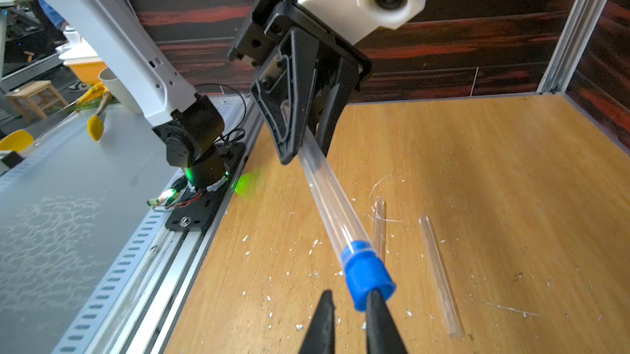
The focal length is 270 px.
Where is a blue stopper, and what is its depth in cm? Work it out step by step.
Pixel: (364, 273)
Opposite edges: (346, 282), (383, 264)
Size in the image = √((383 - 346)² + (282 - 264)²) = 41 px
Real size ≈ 1.5 cm
Distance = focal length · real size / size in the image = 270 · 1.5 / 41 = 9.9 cm
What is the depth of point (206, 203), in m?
0.46
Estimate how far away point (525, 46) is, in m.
0.65
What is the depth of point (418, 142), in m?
0.55
